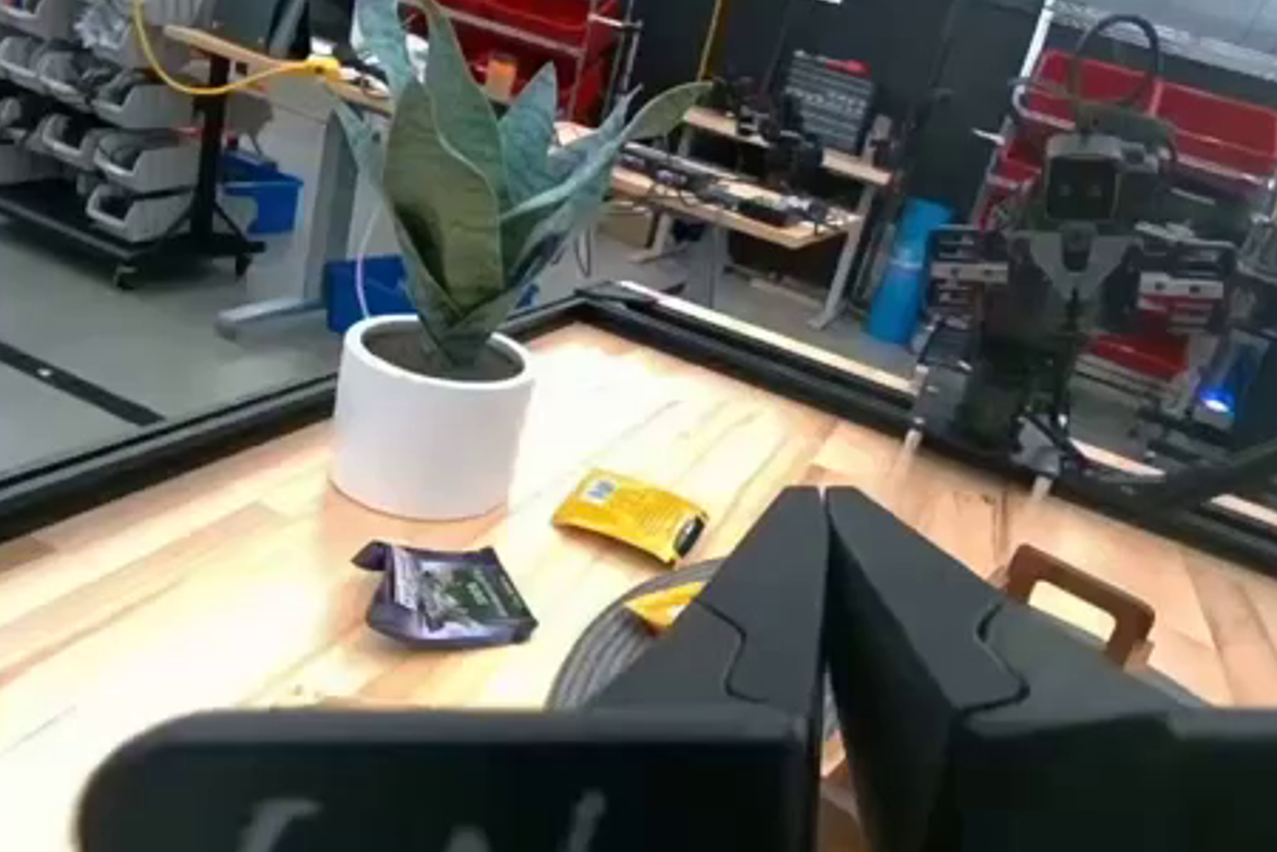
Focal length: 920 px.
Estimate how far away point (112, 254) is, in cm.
270.0
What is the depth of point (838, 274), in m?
4.158
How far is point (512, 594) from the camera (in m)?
0.413
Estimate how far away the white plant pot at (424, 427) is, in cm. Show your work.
Actual size ≈ 8.9 cm
Edges: (336, 400), (519, 441)
Apparent size = √((519 − 336)² + (441 − 400)²) = 188 px
Distance from the camera = focal length × actual size ÷ apparent size = 920 × 8.9 ÷ 188 = 43.6 cm
